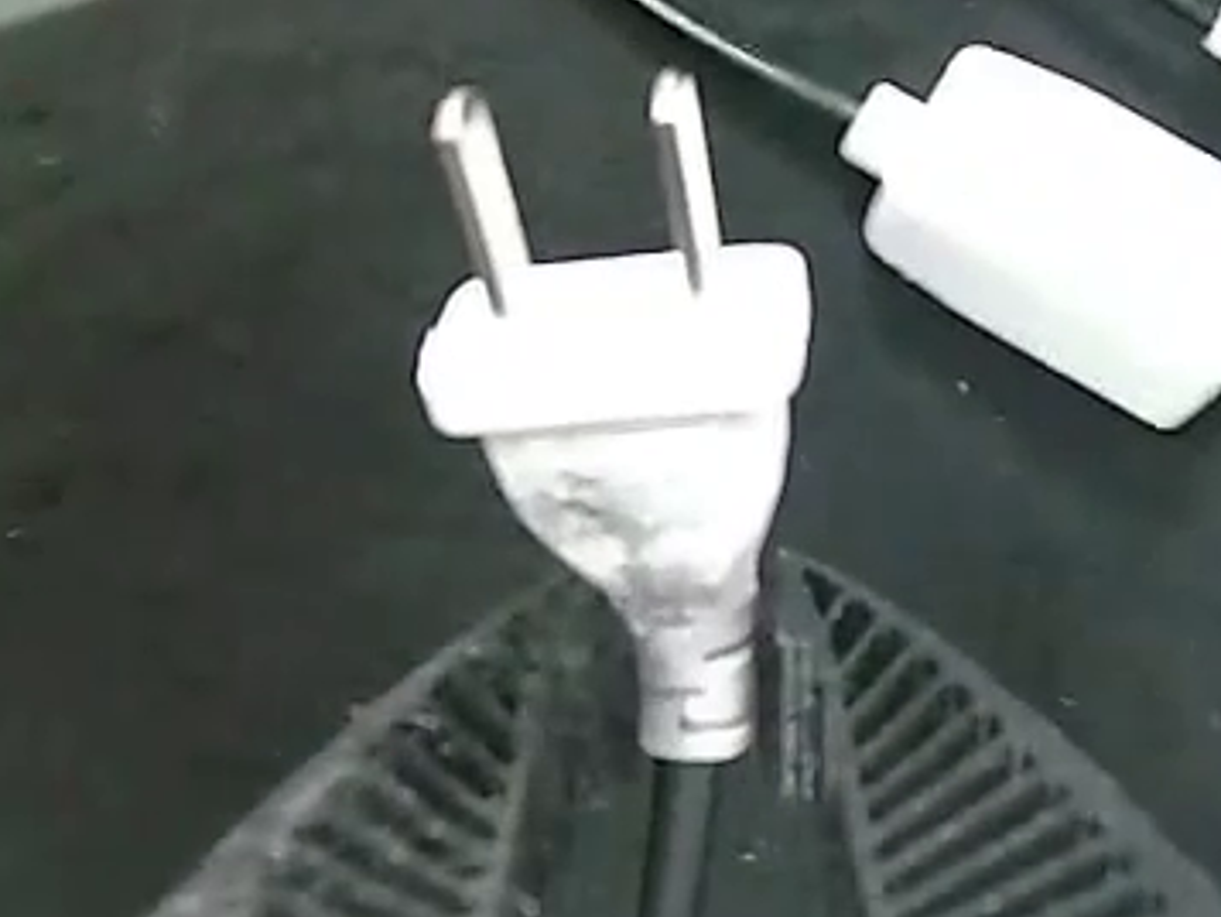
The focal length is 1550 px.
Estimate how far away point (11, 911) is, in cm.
16.5
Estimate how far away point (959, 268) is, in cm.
19.5
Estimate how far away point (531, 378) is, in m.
0.101
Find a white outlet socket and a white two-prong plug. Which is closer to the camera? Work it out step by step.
White outlet socket: pixel (1068, 230), depth ~ 19.0 cm
White two-prong plug: pixel (617, 371), depth ~ 10.1 cm
Compare the depths: 10.1 < 19.0
Closer to the camera: white two-prong plug
